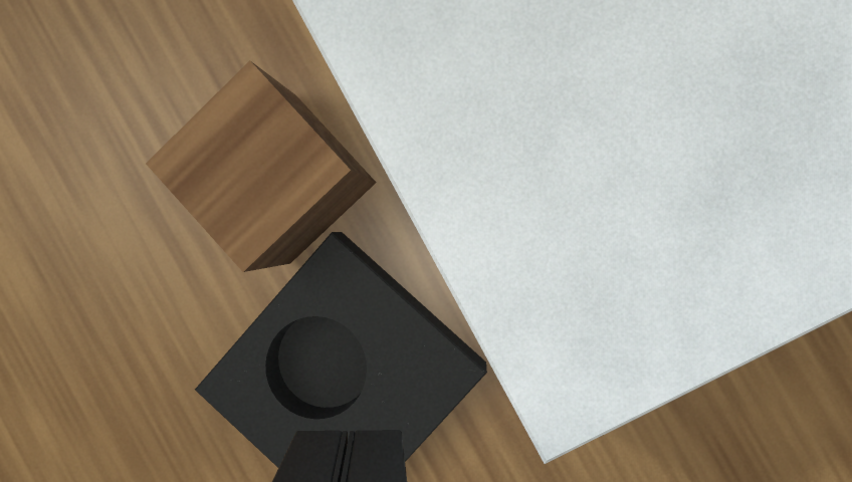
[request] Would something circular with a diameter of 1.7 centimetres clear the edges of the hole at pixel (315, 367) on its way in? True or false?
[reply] True.
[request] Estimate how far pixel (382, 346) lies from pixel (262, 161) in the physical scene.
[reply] 6.3 centimetres.
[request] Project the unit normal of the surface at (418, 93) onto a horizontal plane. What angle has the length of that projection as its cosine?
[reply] 90°.
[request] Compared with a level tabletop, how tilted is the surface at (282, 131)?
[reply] 0°.
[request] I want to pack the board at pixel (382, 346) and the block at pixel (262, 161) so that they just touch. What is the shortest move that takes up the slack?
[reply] 0.4 centimetres.
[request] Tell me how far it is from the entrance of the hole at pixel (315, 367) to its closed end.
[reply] 1.1 centimetres.
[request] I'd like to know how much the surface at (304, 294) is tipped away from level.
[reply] 0°.
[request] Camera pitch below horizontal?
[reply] 85°.
